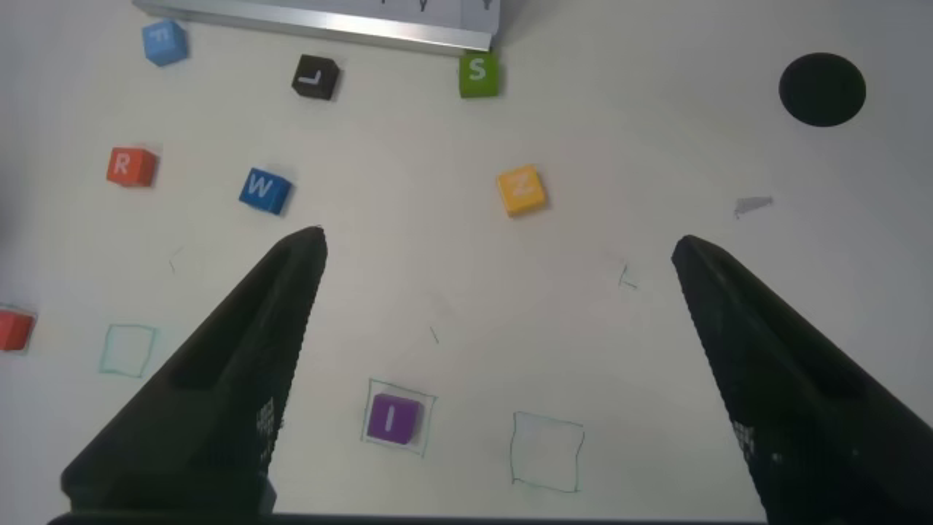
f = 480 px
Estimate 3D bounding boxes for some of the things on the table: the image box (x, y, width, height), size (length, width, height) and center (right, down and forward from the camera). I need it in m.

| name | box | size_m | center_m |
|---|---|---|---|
| green letter cube | [459, 52, 40, 46] | [0.030, 0.029, 0.019] | [0.011, -0.145, 0.376] |
| blue letter cube | [239, 168, 53, 46] | [0.033, 0.029, 0.016] | [-0.160, -0.056, 0.381] |
| black letter cube | [292, 55, 48, 46] | [0.031, 0.030, 0.018] | [-0.123, -0.151, 0.392] |
| red letter cube | [106, 147, 51, 40] | [0.032, 0.031, 0.016] | [-0.285, -0.080, 0.399] |
| blue letter cube | [143, 20, 45, 47] | [0.035, 0.032, 0.016] | [-0.264, -0.193, 0.416] |

